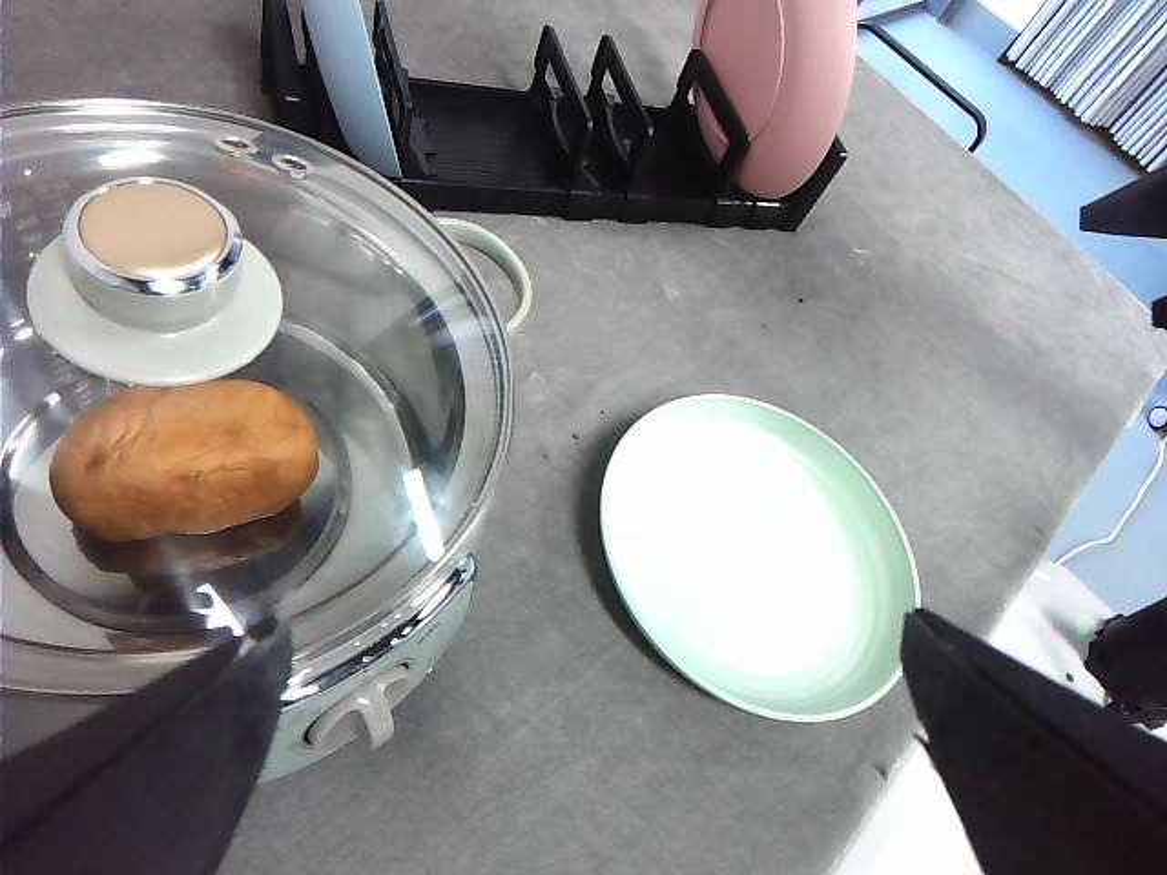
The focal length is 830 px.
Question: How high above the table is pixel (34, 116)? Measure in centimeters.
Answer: roughly 14.6 cm

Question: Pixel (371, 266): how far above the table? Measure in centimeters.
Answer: roughly 11.7 cm

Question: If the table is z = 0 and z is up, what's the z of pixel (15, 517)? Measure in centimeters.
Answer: roughly 4.2 cm

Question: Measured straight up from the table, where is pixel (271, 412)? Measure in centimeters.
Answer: roughly 10.3 cm

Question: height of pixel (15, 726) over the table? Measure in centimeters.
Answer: roughly 11.3 cm

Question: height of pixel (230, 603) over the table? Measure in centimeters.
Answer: roughly 3.6 cm

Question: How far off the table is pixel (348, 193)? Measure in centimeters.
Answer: roughly 14.2 cm

